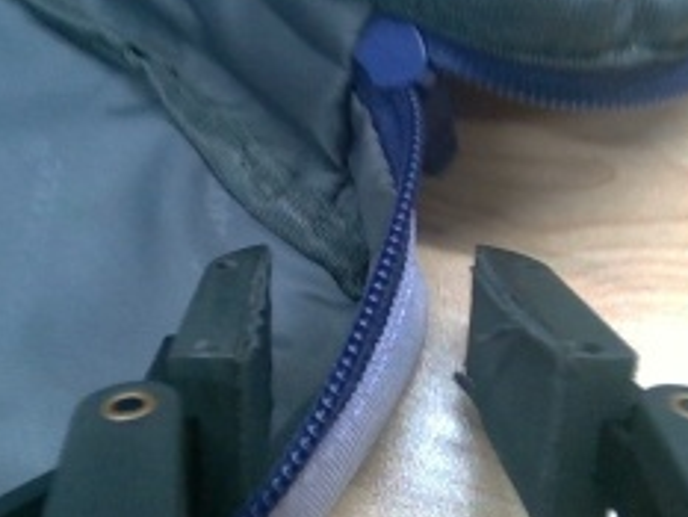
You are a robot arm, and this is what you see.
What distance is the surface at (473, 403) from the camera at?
Somewhere near 11.4 centimeters.
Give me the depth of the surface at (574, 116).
About 14.1 centimeters from the camera.
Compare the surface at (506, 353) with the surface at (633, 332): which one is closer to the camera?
The surface at (506, 353) sits closer.
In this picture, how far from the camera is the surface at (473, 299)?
I'd estimate 9.3 centimeters.
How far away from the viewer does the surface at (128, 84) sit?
The depth is 15.2 centimeters.
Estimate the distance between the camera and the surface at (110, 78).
15.4 centimeters from the camera.
